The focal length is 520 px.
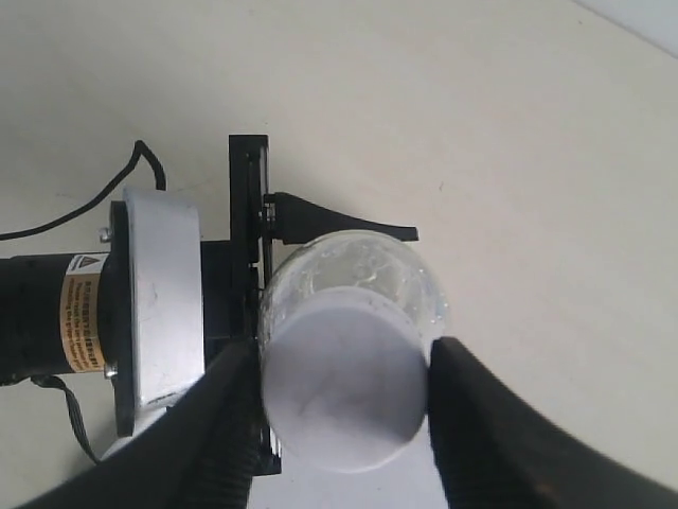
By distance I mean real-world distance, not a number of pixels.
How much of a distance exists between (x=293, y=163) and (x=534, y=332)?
0.197 metres

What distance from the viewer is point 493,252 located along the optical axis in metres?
0.349

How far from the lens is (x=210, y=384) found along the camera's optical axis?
9.4 cm

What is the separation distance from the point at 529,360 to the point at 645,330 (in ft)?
0.247

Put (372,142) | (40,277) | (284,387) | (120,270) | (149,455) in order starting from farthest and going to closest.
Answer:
(372,142)
(40,277)
(120,270)
(284,387)
(149,455)

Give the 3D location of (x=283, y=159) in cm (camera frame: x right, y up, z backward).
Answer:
(-3.9, 5.2, -37.6)

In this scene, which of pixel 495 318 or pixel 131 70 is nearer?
pixel 495 318

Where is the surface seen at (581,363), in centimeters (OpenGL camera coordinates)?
(15.2, -8.2, -32.9)

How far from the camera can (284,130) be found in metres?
0.381

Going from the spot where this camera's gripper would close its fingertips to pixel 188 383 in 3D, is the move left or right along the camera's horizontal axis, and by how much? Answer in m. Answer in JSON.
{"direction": "left", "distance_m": 0.053}

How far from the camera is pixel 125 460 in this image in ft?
0.235

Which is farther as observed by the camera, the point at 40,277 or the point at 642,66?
the point at 642,66

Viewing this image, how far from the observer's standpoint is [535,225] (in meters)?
0.351

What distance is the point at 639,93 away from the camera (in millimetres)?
369

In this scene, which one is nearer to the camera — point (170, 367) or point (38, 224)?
point (170, 367)

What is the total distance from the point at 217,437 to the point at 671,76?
1.345ft

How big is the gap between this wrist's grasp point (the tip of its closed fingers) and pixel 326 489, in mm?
233

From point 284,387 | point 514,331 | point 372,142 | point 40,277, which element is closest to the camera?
point 284,387

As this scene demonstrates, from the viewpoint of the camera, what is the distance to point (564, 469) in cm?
6.9

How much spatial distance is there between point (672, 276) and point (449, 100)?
0.611ft

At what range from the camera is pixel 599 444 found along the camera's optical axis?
1.039 feet

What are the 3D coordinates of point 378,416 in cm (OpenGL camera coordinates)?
(0.8, -3.8, -10.7)

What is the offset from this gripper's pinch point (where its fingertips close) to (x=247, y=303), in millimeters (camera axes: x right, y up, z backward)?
(-42, 2, -112)

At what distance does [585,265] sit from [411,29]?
0.209 metres

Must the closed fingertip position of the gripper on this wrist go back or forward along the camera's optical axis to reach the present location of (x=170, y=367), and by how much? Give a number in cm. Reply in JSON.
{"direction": "forward", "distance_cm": 5.6}

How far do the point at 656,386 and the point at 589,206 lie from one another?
0.119 meters

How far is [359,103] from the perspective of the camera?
1.251ft
